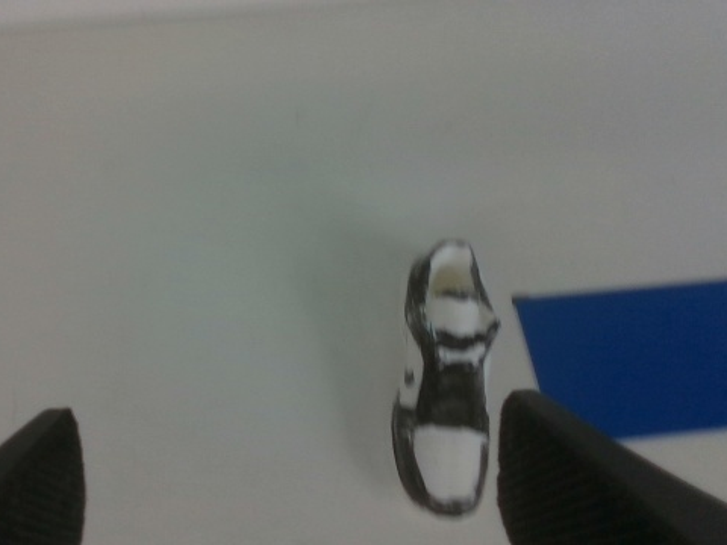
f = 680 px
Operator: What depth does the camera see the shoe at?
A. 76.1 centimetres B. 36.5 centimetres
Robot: B.
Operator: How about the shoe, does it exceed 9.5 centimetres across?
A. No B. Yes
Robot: A.
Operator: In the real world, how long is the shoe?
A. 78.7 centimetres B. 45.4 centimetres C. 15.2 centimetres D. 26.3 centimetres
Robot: C.
